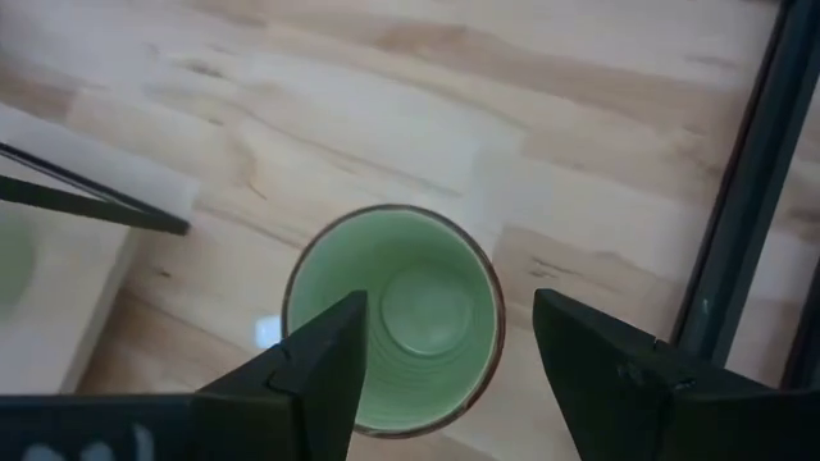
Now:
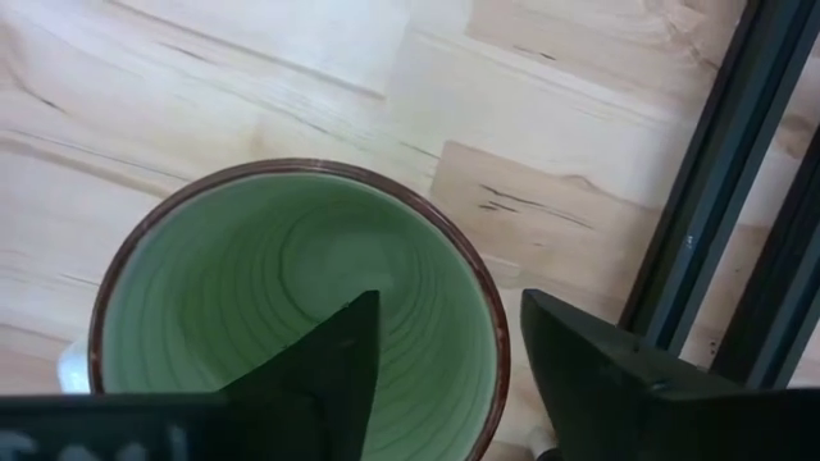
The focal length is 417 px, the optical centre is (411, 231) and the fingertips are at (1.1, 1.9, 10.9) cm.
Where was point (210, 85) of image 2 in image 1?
[354, 186]
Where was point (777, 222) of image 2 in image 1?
[807, 300]
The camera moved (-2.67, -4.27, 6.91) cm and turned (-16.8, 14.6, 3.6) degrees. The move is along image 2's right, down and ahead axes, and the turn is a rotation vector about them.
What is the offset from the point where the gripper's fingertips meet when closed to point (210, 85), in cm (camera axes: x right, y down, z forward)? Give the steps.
Same point in image 1: (354, 186)
Lens distortion: small
Corrected for the turn = (354, 186) rotated by (16.8, -14.6, -3.6) degrees = (221, 53)
Disparity in y = 53 - 85 = -32 px
Pixels from centre = 53 - 231 = -178 px
Depth = (focal length · move down - pixels from centre · move ahead) / disparity = (417 · (-4.27) - (-178) · 6.91) / (-32) = (-1780.59 - (-1229.98)) / (-32) = -550.61 / (-32) = 17.2 cm
Right of the camera = (x - centre x) · depth / focal length = (210 - 411) · 17.2 / 417 = -8.3 cm
Down from the camera = (y - centre y) · depth / focal length = (85 - 231) · 17.2 / 417 = -6.0 cm
From the fingertips = (right, down, depth) - fingertips = (-8.3, -6.0, 17.2) - (1.1, 1.9, 10.9) = (-9.4, -7.9, 6.3) cm
Between the fingers? no
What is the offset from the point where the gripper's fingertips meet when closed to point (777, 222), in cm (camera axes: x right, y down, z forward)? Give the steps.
Same point in image 1: (807, 300)
Lens distortion: small
Corrected for the turn = (807, 300) rotated by (16.8, -14.6, -3.6) degrees = (641, 157)
Disparity in x = 641 - 777 = -136 px
Pixels from centre = 641 - 411 = 230 px
Depth = (focal length · move right - pixels from centre · move ahead) / disparity = (417 · (-2.67) - 230 · 6.91) / (-136) = (-1113.39 - 1589.3) / (-136) = -2702.69 / (-136) = 19.9 cm
Right of the camera ≈ 17.7 cm
Down from the camera ≈ -0.5 cm
From the fingertips = (right, down, depth) - fingertips = (17.7, -0.5, 19.9) - (1.1, 1.9, 10.9) = (16.6, -2.4, 9.0) cm
Between the fingers? no
